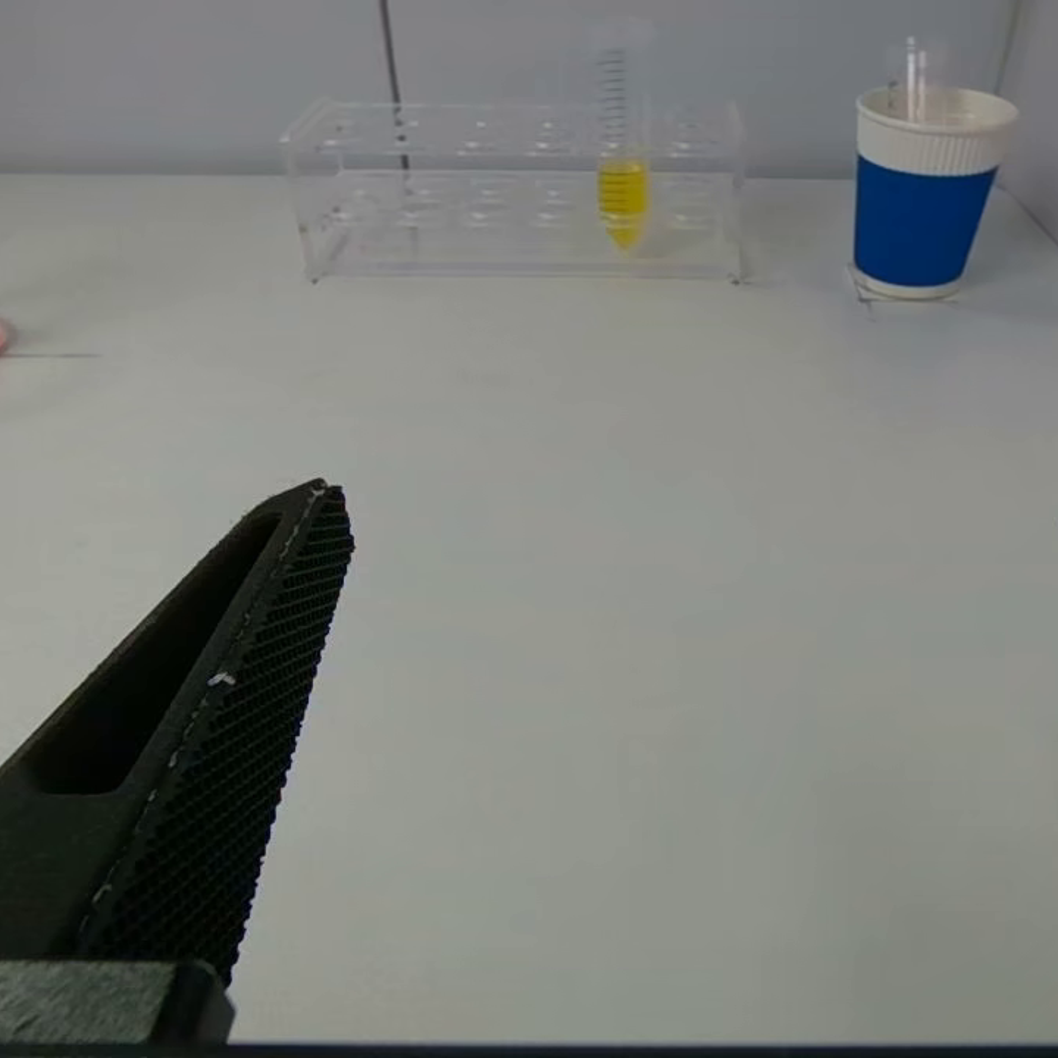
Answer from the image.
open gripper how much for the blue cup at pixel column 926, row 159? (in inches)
2.5 in.
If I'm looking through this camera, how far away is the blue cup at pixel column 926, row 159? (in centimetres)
45.3 cm.
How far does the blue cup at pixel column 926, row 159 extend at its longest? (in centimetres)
10.7 cm.
